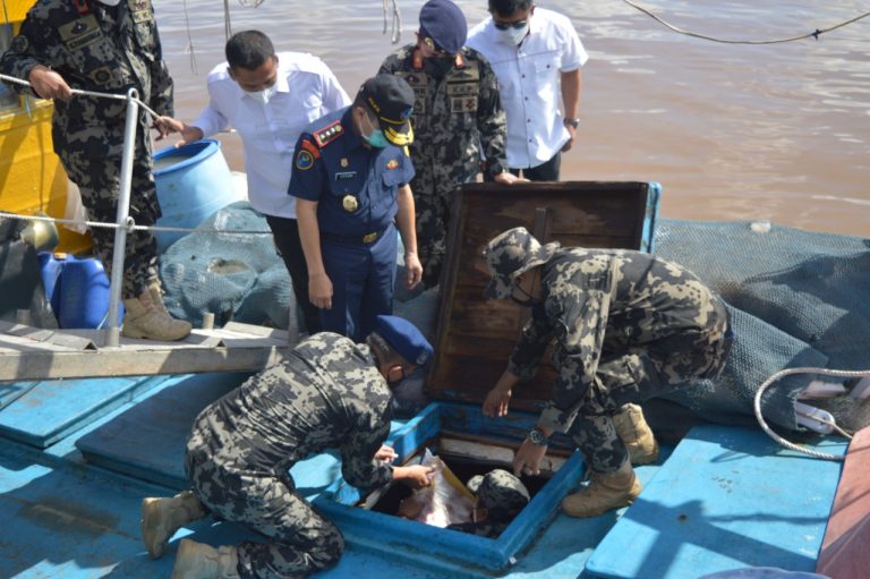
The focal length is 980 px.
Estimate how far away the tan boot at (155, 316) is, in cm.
501.2
